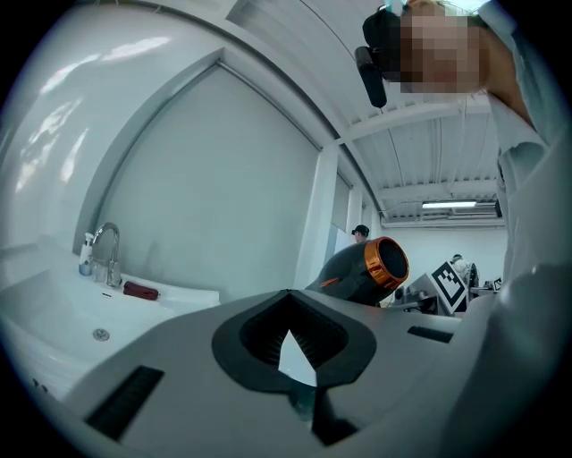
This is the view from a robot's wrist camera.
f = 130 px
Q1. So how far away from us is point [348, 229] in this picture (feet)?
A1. Approximately 7.4 feet.

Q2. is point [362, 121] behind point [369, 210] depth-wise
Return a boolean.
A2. false

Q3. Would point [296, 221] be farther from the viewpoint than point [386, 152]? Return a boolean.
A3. false

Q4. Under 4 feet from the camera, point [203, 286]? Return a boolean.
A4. true

